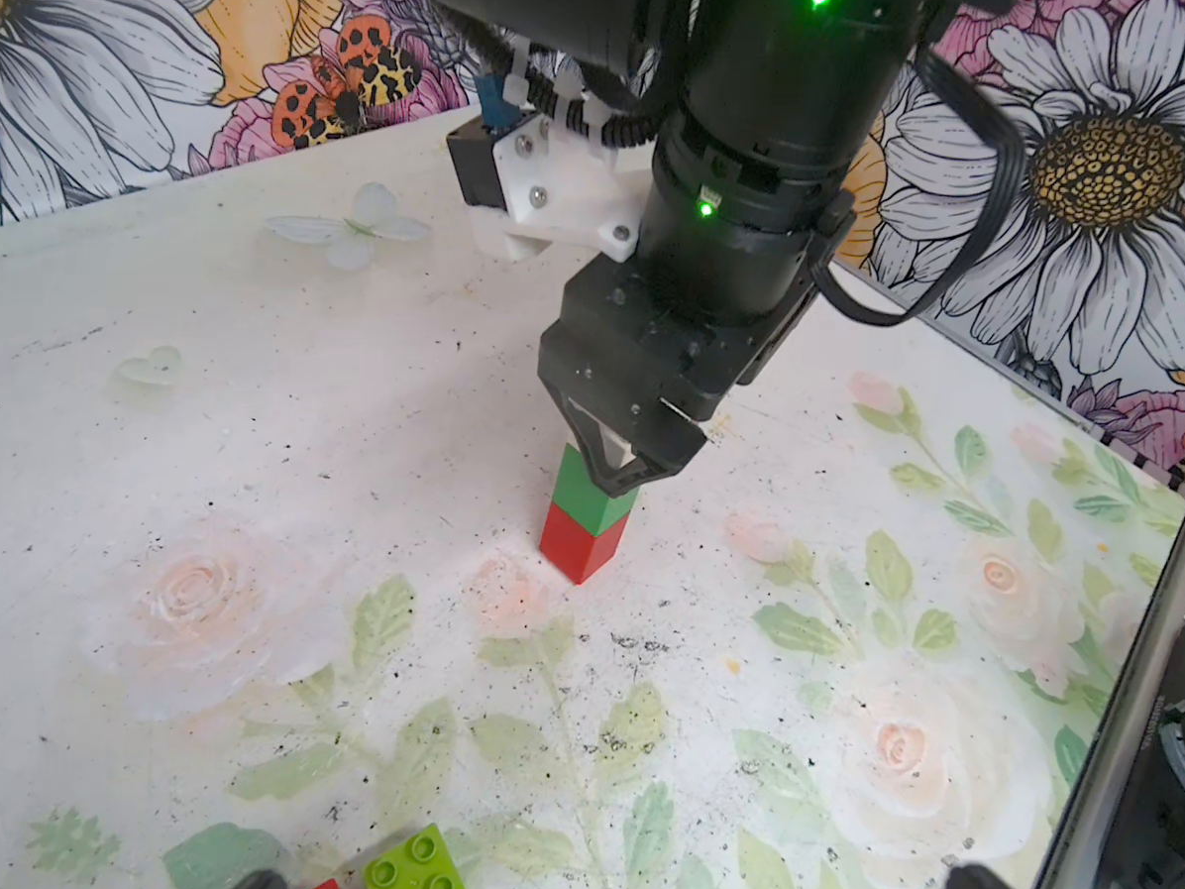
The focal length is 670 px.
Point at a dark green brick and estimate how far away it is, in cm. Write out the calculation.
Pixel: (582, 500)
Endpoints: (559, 472), (622, 517)
Apparent span = sqrt((622 - 559)^2 + (517 - 472)^2) = 77 px
Real span: about 3.8 cm
Depth = focal length * real span / apparent span = 670 * 3.8 / 77 = 33.1 cm
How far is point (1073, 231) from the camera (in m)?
0.56
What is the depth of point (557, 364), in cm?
25.2
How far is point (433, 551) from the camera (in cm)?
36.1
